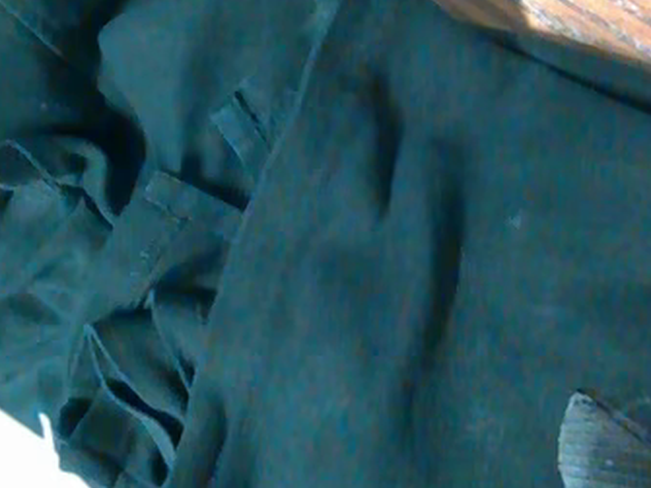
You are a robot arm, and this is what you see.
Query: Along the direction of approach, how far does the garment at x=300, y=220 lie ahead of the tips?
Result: Approximately 11.0 cm
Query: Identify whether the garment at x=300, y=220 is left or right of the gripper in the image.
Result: Right
